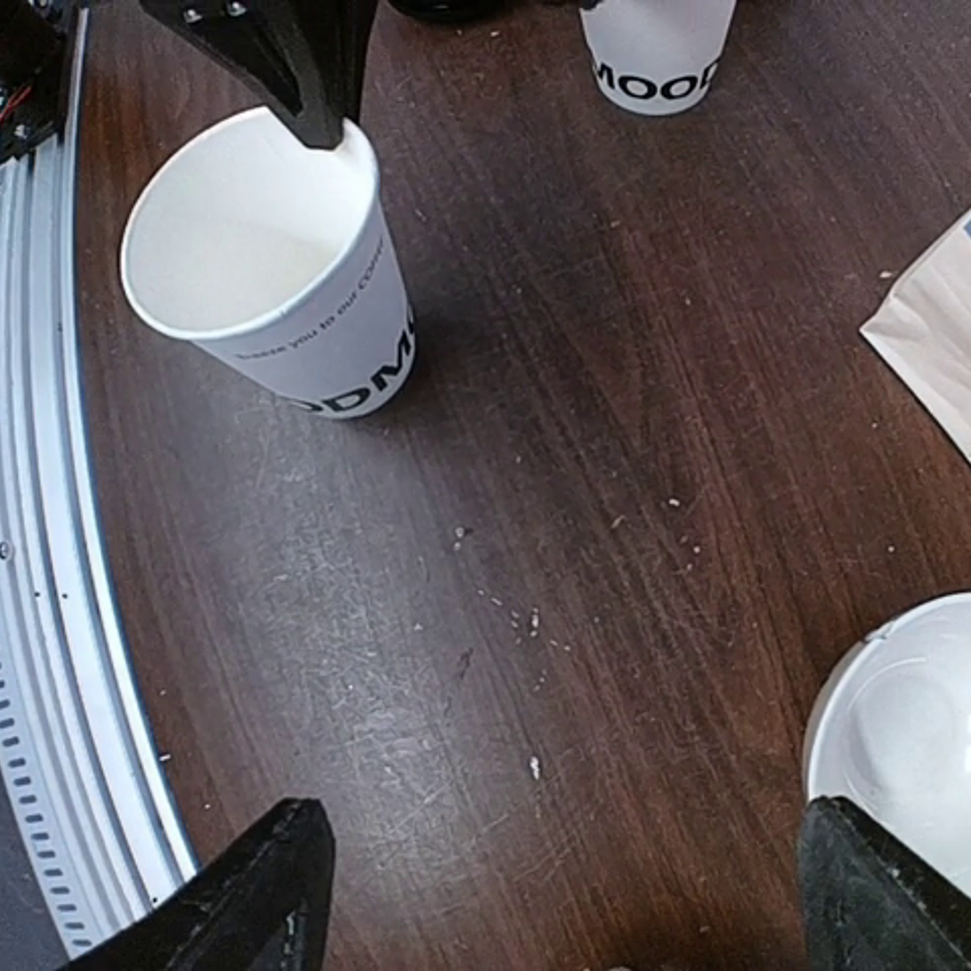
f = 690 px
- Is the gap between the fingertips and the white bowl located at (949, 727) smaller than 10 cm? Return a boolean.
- false
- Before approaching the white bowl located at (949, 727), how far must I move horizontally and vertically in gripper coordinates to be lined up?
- right 16.4 cm; down 10.4 cm
